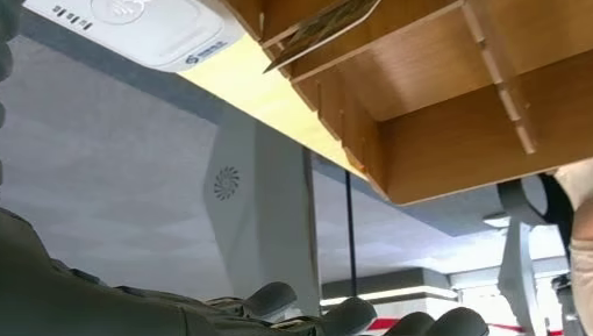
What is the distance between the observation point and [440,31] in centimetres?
28.3

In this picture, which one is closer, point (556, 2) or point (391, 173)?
point (556, 2)

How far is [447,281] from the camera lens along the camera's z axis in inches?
241.23

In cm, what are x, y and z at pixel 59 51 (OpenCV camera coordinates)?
(-73.5, -36.0, 165.4)

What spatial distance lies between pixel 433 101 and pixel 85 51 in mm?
1560

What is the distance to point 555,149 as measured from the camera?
10.56 inches

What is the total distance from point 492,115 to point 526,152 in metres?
0.03

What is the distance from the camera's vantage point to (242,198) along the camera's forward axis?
1289 millimetres

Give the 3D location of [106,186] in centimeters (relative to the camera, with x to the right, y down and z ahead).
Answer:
(-101.6, 10.6, 278.0)

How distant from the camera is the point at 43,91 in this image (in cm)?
186.3

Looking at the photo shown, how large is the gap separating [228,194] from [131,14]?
102.3 centimetres

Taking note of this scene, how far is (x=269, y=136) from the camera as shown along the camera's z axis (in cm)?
139.9

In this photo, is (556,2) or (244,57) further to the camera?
(244,57)

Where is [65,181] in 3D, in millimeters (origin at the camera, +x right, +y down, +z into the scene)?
(-1194, 78, 2700)

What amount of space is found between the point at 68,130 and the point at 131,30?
201.8 cm

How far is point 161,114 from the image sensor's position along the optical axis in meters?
2.06

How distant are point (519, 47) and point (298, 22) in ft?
0.43

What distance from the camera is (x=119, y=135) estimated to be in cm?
222.8

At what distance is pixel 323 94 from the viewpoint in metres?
0.29

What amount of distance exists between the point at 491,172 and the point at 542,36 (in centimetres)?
8.0
